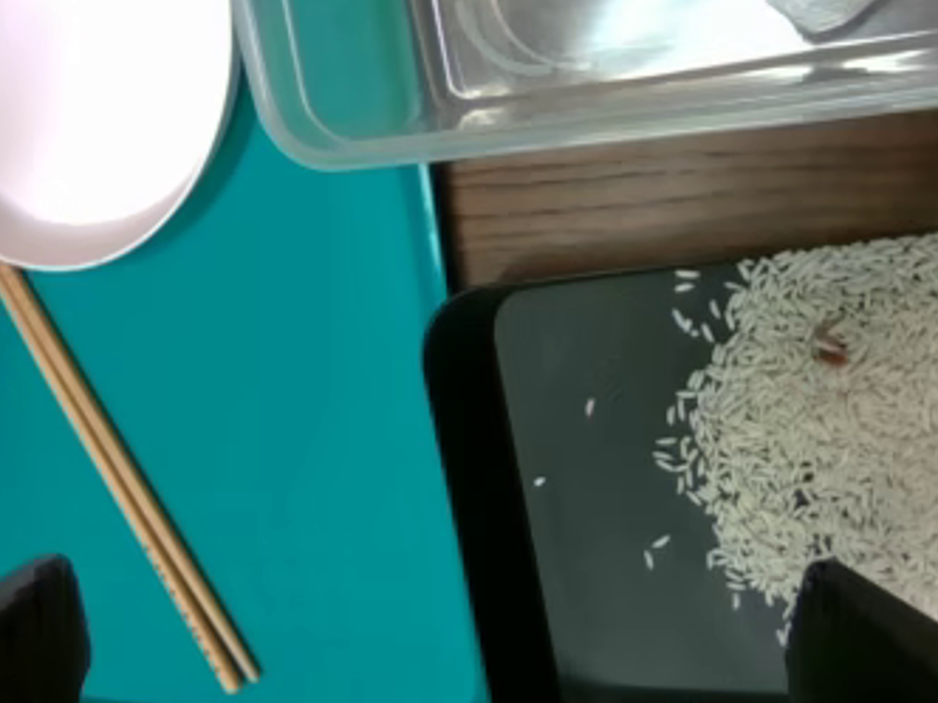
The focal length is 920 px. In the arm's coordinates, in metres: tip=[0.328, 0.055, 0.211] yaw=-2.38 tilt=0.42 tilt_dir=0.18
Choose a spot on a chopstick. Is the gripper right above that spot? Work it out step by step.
Chopstick: at (193, 597)
Going straight down, the gripper lands at: (674, 256)
Error right in the image: about -0.191 m
Error up in the image: about -0.162 m
Image right, in the arm's axes = (cos(yaw), sin(yaw)) = (cos(-2.38), sin(-2.38)) = (-0.724, -0.690)
Image up, in the arm's axes = (-sin(yaw), cos(yaw)) = (0.690, -0.724)
Move = error right * image right + error up * image up = -0.191 * (-0.724, -0.690) + (-0.162) * (0.690, -0.724) = (0.027, 0.249) m
Target = tip + move = (0.328, 0.055) + (0.027, 0.249) = (0.355, 0.304) m
Length of the move = sqrt(0.027^2 + 0.249^2) = 0.250 m
Lined up (within 0.02 m)? 0.250 >= 0.02, so no
